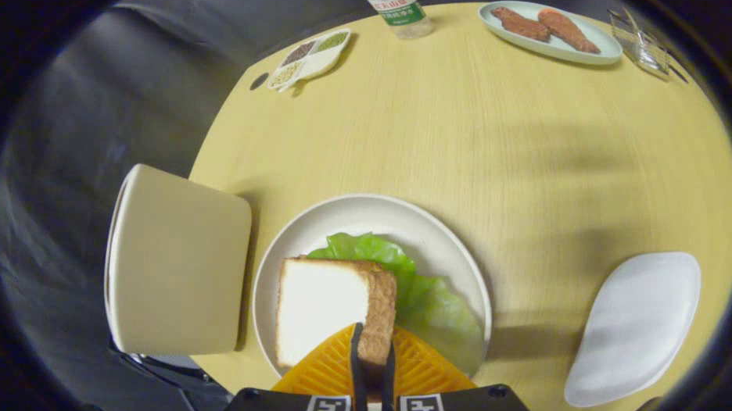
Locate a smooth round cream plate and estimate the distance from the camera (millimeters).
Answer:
[353, 219], 225 millimeters

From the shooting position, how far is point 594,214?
0.473 feet

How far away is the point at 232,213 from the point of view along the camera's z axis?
0.28m

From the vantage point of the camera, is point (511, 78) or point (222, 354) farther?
point (222, 354)

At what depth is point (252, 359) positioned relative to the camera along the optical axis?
0.25 meters

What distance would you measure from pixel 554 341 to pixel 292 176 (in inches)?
13.09

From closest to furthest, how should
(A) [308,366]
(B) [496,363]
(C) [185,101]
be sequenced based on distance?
(A) [308,366]
(B) [496,363]
(C) [185,101]

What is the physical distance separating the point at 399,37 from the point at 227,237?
15.99 inches

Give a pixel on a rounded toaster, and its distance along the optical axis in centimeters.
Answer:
[177,258], 20.3 centimeters

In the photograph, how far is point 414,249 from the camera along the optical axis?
0.20 m

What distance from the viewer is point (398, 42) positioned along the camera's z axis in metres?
0.32

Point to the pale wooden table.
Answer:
(494,141)

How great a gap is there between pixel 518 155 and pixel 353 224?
162 millimetres

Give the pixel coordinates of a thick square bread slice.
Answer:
(322, 312)

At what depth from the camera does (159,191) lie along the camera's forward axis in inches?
7.54

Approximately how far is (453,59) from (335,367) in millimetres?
360

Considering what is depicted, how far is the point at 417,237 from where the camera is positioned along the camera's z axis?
0.20 metres

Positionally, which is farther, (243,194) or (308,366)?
(243,194)

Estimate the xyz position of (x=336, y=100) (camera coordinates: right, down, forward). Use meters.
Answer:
(-0.041, -0.165, 0.323)

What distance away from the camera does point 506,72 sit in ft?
0.73

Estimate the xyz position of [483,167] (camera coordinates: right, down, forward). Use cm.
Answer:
(10.0, -3.9, 20.2)
